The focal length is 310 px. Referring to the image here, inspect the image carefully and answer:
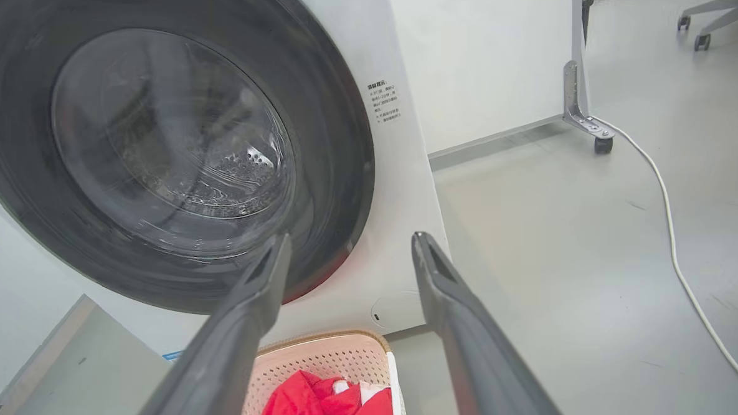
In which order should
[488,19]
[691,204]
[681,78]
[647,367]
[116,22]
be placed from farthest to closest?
[681,78] → [488,19] → [691,204] → [647,367] → [116,22]

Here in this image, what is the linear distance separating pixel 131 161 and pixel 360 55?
34.0 centimetres

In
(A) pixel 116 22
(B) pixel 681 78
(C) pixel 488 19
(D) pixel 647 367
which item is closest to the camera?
(A) pixel 116 22

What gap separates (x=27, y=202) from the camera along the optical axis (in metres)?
0.37

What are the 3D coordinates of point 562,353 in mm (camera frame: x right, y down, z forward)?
(316, 238, 481)

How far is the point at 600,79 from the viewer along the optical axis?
1.35 meters

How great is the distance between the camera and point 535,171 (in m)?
0.94

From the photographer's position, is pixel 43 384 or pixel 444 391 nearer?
pixel 444 391

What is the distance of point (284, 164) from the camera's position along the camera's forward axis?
1.336 feet

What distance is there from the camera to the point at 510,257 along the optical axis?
68.8 cm

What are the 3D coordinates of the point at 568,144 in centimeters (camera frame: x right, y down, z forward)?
(63.5, -19.9, 100.1)

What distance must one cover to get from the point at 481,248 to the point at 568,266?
181mm

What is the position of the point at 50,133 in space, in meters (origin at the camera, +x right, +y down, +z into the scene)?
(-0.375, -0.089, 0.345)

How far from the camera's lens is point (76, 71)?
0.32 m

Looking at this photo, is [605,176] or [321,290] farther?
[605,176]

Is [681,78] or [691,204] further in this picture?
[681,78]

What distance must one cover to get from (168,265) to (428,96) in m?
0.80

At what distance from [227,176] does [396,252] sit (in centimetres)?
27.5

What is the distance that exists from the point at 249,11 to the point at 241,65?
53mm

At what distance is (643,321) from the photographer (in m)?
0.48

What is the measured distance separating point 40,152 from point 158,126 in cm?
13.6

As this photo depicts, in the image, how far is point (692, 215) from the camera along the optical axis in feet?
2.04

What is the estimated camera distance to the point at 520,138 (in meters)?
1.14
